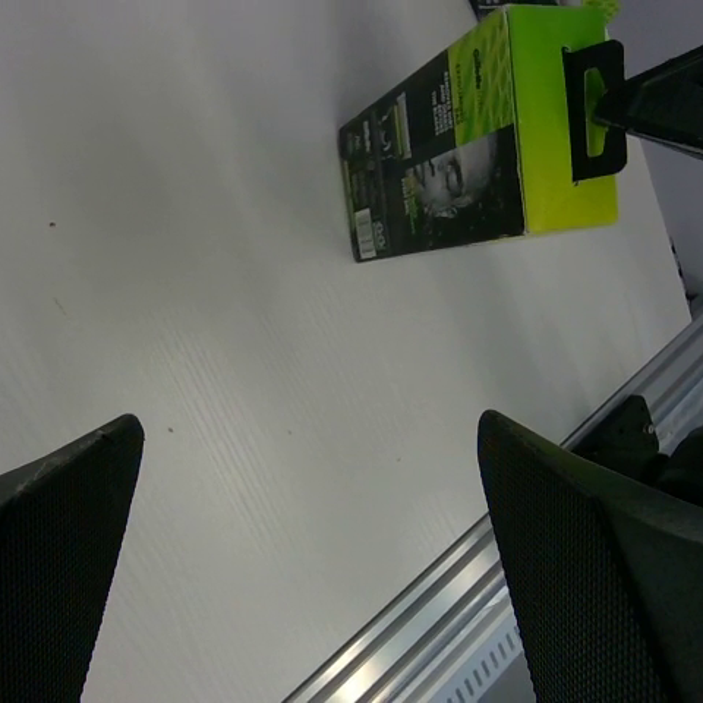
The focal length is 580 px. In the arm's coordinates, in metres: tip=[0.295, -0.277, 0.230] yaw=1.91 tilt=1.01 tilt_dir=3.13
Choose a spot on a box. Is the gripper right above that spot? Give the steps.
Box: at (456, 160)
Where the gripper would land: (132, 400)
Gap right in the picture ≈ 0.127 m
Gap up in the picture ≈ 0.120 m
Picture right, in the arm's axes = (cos(yaw), sin(yaw)) = (cos(1.91), sin(1.91)) = (-0.333, 0.943)
Picture up, in the arm's axes = (-sin(yaw), cos(yaw)) = (-0.943, -0.333)
Move = gap right * picture right + gap up * picture up = 0.127 * (-0.333, 0.943) + 0.120 * (-0.943, -0.333) = (-0.155, 0.080) m
Goal = tip + move = (0.295, -0.277) + (-0.155, 0.080) = (0.140, -0.197) m
Length of the move = sqrt((-0.155)^2 + 0.080^2) = 0.174 m
Lined up (within 0.02 m)? 0.174 >= 0.02, so no
